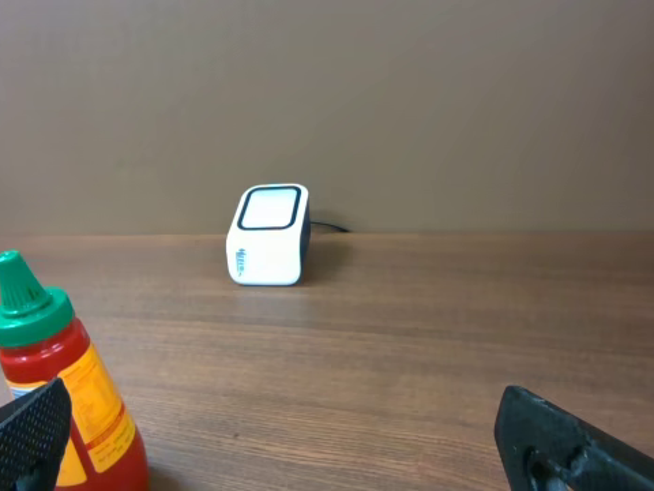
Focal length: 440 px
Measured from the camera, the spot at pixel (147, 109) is 24.1 inches away.
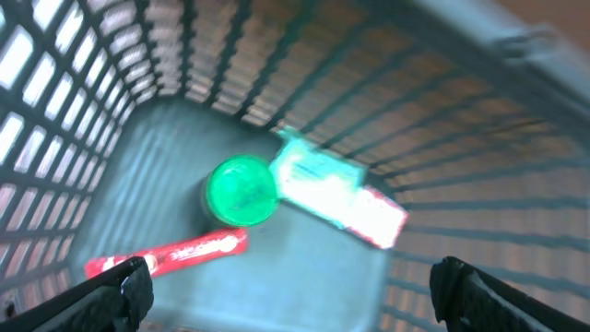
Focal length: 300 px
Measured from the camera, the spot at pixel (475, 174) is 12.5 inches away.
